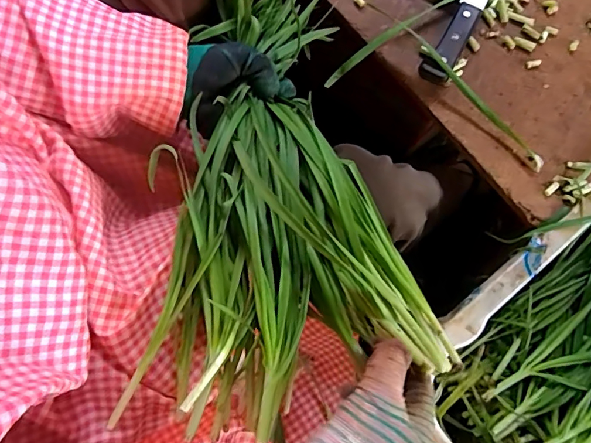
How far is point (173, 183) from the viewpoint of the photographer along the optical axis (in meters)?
0.456

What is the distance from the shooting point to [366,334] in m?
0.360

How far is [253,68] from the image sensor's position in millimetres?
396

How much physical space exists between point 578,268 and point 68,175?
0.546 meters

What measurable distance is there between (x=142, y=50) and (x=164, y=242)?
0.530 feet

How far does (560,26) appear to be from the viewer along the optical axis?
1.528 feet

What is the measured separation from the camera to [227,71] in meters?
0.394

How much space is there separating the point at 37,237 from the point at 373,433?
0.800 ft

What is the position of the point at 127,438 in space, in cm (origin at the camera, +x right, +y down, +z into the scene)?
(-13.7, 17.8, 37.7)

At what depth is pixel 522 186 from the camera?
0.434 metres

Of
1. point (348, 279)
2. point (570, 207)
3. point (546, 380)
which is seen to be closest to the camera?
point (348, 279)

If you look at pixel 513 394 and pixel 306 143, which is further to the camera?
pixel 513 394

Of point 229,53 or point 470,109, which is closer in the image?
point 229,53

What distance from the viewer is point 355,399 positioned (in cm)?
28.9

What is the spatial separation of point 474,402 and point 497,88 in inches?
13.68

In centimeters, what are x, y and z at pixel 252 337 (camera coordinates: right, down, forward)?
(-3.2, 8.8, 34.0)

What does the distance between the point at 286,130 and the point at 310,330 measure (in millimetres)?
225

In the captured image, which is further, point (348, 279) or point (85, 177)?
point (85, 177)

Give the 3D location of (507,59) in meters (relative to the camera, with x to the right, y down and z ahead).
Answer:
(0.230, -0.176, 0.458)

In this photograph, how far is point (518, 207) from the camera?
435 mm

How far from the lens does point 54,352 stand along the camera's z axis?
0.296 metres

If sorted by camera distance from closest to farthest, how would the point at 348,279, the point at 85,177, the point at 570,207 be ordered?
the point at 348,279
the point at 85,177
the point at 570,207

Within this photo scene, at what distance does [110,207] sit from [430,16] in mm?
387
